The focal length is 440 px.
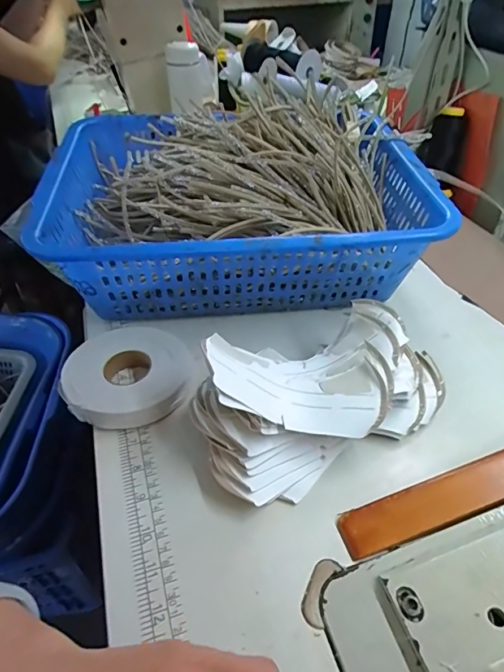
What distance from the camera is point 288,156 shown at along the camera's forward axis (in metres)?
0.433

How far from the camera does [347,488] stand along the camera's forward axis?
0.331 meters

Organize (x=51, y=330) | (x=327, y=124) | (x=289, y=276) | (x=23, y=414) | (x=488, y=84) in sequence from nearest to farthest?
(x=289, y=276)
(x=327, y=124)
(x=488, y=84)
(x=23, y=414)
(x=51, y=330)

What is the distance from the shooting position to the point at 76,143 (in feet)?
1.762

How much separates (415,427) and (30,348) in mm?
794

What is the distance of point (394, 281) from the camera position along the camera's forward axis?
1.483 ft

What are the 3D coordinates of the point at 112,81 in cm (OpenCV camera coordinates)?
(-39.0, -71.4, 122.9)

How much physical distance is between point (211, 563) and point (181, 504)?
0.047 m

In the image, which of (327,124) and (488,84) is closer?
(327,124)

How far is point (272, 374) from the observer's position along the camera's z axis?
0.353 m

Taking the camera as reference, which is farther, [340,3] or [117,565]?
[340,3]

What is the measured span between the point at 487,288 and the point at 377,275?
30.9cm

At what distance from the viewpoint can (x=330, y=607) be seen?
0.269 metres

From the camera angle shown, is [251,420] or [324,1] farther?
[324,1]

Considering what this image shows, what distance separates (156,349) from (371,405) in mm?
202

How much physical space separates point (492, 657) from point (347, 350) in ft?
0.701

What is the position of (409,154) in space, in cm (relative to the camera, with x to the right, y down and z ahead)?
(18.2, -21.0, 50.9)

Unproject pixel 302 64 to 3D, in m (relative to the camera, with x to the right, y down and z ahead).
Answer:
(0.087, -0.467, 0.754)

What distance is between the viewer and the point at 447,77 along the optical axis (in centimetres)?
62.7

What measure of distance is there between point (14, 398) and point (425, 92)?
88.8 cm

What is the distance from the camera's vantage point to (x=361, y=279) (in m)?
0.445

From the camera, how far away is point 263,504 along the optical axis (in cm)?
31.5

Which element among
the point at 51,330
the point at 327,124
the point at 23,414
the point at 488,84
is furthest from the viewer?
the point at 51,330
